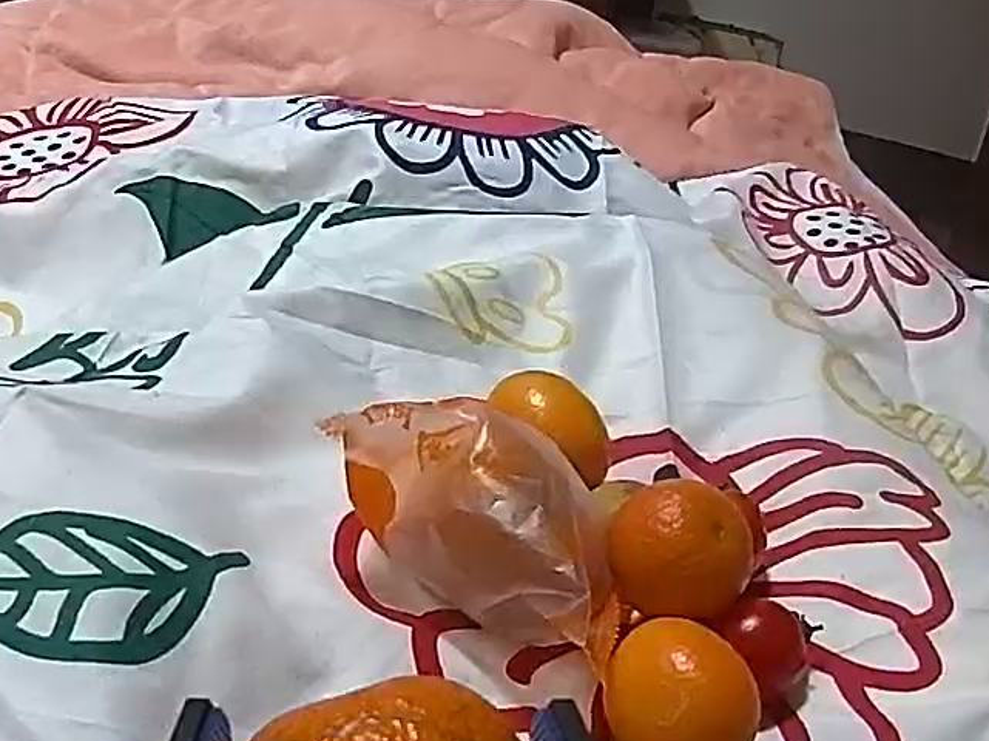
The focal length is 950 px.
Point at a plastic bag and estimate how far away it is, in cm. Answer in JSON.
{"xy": [463, 491], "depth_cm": 22.2}
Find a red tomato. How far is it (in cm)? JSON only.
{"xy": [772, 638], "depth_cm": 22.9}
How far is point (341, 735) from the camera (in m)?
0.10
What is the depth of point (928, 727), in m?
0.21
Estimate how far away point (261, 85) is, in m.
0.89
